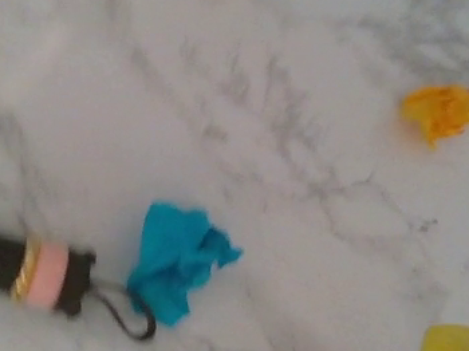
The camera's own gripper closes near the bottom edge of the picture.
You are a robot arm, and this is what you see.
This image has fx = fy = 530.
Prompt: How much further along its pointing direction must the tool tip go to reach the level of the blue scrap at <178, 260>, in inches? Number only.
Response: 5.2

Prompt: Hey, is the hand aimed at the blue scrap at <178, 260> to within about 2 in?
Response: no

